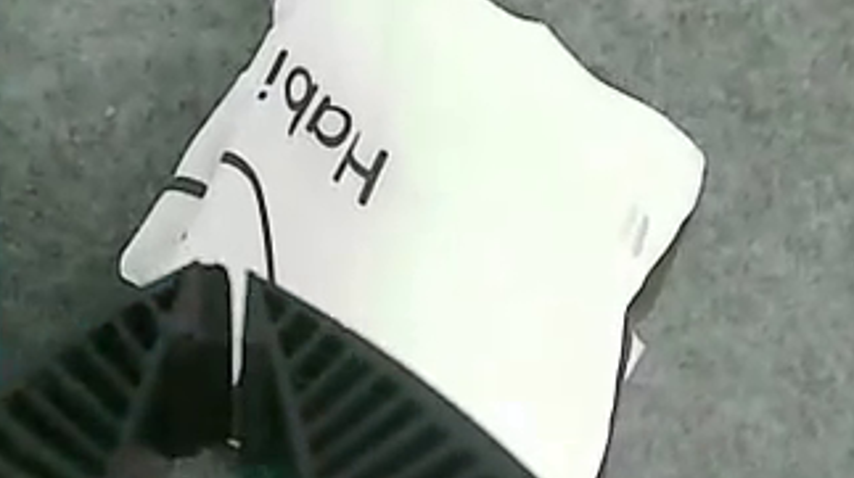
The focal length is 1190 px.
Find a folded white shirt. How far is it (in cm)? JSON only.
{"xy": [471, 186], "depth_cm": 35.7}
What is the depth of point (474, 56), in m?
0.373
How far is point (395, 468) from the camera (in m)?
0.099
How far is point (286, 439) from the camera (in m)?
0.107
